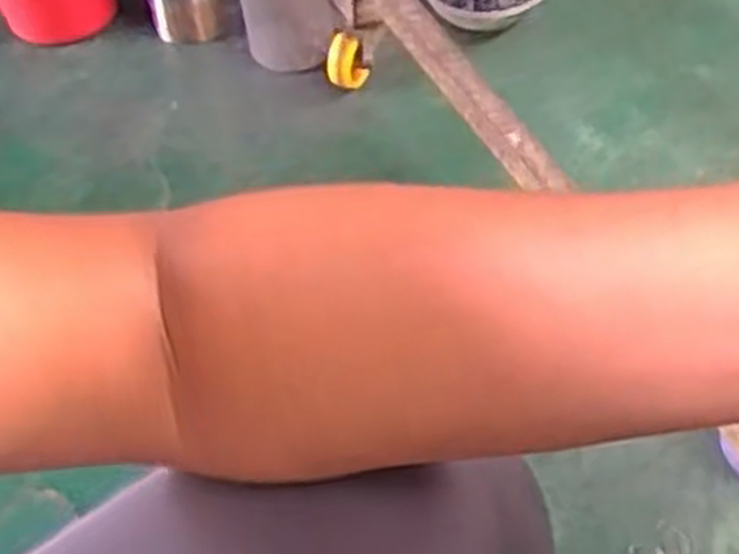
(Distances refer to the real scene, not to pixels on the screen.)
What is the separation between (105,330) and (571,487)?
25.75 inches

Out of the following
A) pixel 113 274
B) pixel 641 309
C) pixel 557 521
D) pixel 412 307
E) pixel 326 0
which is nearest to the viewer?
pixel 641 309

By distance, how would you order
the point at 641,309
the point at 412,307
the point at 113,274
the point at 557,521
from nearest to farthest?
1. the point at 641,309
2. the point at 412,307
3. the point at 113,274
4. the point at 557,521

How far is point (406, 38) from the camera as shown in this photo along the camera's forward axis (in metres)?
1.025

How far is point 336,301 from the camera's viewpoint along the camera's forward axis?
0.934 feet

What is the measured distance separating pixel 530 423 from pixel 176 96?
3.340 ft

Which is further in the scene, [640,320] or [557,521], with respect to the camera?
[557,521]

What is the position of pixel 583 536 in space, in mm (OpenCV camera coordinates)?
(178, 215, 867)

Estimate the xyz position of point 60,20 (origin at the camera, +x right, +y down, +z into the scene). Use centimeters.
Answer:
(-35.0, -29.4, 123.1)

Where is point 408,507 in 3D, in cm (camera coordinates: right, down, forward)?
(1.2, 7.1, 32.7)

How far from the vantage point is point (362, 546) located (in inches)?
12.89

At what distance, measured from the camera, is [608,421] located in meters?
0.260

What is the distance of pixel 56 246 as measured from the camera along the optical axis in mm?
319

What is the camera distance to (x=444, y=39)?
1.006 m

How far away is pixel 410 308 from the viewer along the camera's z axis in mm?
271

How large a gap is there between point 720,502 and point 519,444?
0.668 metres

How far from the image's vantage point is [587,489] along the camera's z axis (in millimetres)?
892

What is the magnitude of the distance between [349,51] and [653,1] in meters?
0.432

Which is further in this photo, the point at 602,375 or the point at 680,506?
the point at 680,506

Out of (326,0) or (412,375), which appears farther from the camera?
(326,0)

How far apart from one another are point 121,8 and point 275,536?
1.027 metres

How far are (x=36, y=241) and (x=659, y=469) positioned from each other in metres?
0.704

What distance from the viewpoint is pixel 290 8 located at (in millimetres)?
1213
